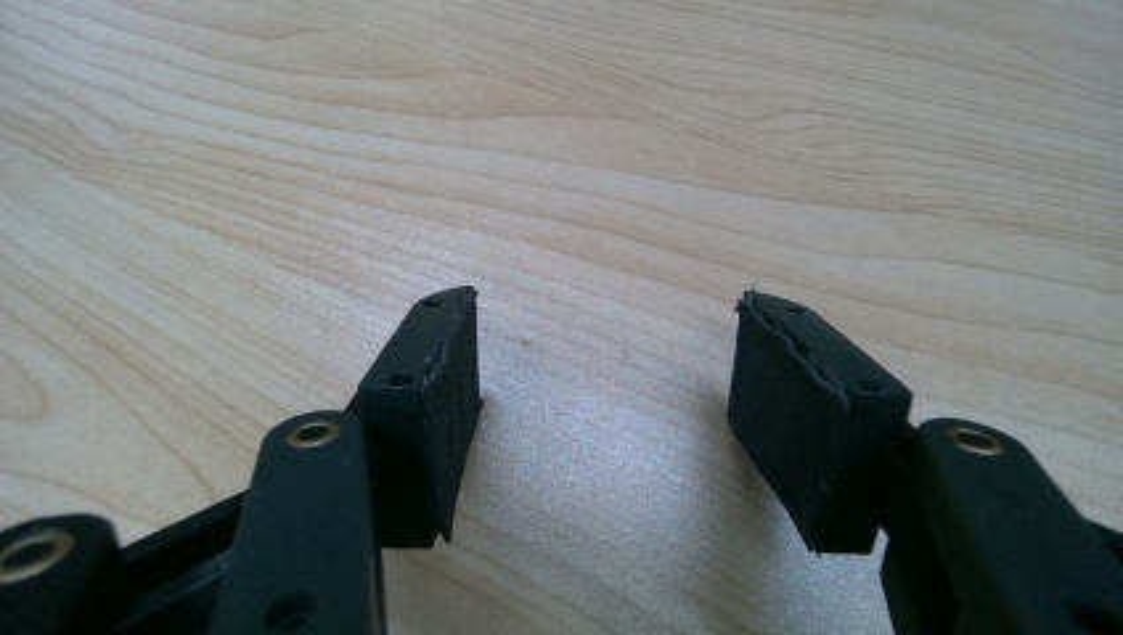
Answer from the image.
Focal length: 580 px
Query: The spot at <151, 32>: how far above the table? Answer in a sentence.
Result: Relative to the table, the height of the spot at <151, 32> is 0.0 cm.
